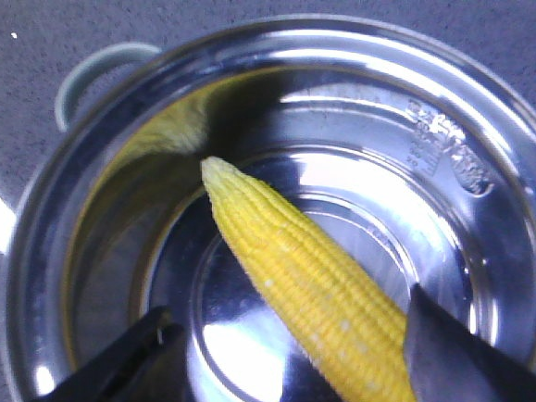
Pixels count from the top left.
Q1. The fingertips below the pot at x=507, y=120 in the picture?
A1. Yes.

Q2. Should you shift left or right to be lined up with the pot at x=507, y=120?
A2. I'm going with right.

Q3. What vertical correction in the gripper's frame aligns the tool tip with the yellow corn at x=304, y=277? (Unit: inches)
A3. You'd move 1.4 in down.

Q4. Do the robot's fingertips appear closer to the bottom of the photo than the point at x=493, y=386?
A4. No.

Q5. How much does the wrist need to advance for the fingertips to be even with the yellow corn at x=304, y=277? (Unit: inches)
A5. Estimated 3.8 in.

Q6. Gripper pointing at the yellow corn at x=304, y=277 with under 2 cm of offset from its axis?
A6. No.

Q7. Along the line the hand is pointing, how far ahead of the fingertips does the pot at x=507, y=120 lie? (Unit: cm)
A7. Looks like 9.9 cm.

